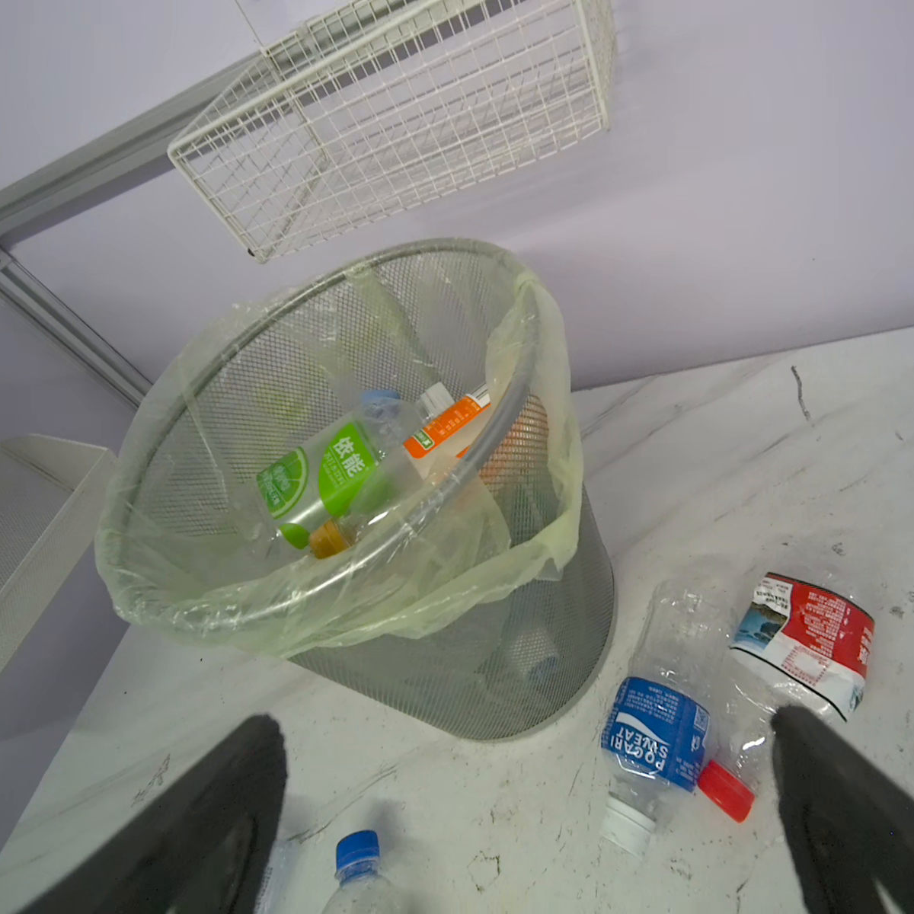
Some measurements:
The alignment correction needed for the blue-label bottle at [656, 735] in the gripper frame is 8.4 centimeters right and 20.9 centimeters down.
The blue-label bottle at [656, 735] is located 27.2 centimeters from the end effector's fingertips.
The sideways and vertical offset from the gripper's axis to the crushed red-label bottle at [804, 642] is 19.0 centimeters right and 17.8 centimeters down.
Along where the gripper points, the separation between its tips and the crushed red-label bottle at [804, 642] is 19.4 centimeters.
